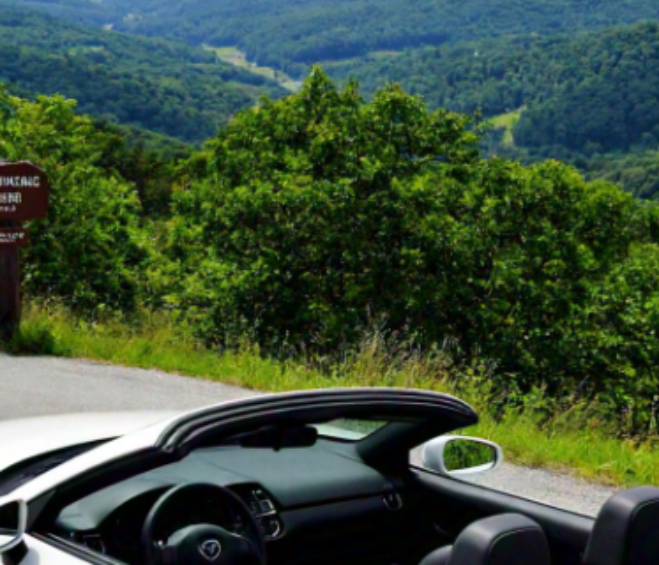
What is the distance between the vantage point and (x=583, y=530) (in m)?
3.47

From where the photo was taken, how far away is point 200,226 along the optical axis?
2241 cm

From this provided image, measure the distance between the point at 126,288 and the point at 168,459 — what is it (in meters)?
25.1

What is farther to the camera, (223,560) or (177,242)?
(177,242)

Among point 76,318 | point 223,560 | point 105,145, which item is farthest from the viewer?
point 105,145

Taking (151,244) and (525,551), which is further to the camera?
(151,244)

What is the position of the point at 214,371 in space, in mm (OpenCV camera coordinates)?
(-1120, 871, 10729)

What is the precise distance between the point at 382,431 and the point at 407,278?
16633mm

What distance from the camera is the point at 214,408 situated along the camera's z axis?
3.21m

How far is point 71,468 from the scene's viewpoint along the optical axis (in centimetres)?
322

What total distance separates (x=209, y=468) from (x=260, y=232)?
17.2 m

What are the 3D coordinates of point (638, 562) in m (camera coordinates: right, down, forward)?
(0.80, 0.73, 2.94)

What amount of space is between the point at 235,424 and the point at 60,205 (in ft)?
81.6

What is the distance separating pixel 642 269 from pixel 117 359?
15.6m

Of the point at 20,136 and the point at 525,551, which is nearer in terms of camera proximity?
the point at 525,551

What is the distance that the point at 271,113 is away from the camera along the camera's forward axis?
26.4 meters

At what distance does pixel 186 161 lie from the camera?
27333mm

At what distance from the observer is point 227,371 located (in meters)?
10.7

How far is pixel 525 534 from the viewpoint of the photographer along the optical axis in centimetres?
262

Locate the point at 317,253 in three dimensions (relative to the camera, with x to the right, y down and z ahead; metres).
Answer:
(-0.23, -0.54, 20.41)

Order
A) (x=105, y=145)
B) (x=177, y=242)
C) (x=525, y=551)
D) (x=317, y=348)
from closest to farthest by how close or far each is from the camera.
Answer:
1. (x=525, y=551)
2. (x=317, y=348)
3. (x=177, y=242)
4. (x=105, y=145)

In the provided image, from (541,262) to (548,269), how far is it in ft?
1.57

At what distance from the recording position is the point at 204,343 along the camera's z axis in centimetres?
1368
